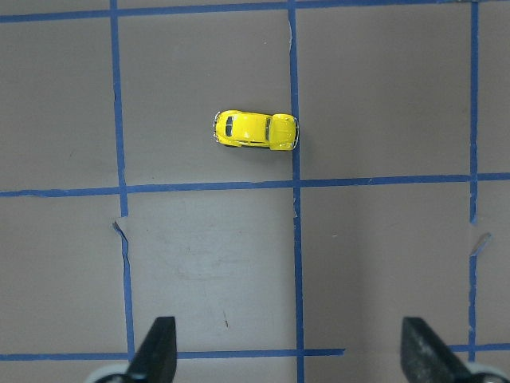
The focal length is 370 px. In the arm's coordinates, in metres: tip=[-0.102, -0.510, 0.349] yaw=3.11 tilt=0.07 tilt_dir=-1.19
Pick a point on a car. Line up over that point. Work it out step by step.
Car: pixel (256, 131)
Going straight down, the gripper lands at: (273, 222)
Gap right in the image ≈ -0.020 m
Gap up in the image ≈ 0.121 m
Image right, in the arm's axes = (cos(yaw), sin(yaw)) = (cos(3.11), sin(3.11)) = (-1.000, 0.032)
Image up, in the arm's axes = (-sin(yaw), cos(yaw)) = (-0.032, -1.000)
Move = gap right * image right + gap up * image up = -0.020 * (-1.000, 0.032) + 0.121 * (-0.032, -1.000) = (0.016, -0.122) m
New position = tip + move = (-0.102, -0.510) + (0.016, -0.122) = (-0.086, -0.632) m
Distance to move = sqrt(0.016^2 + (-0.122)^2) = 0.123 m
Already lined up (within 0.02 m)? 0.123 >= 0.02, so no
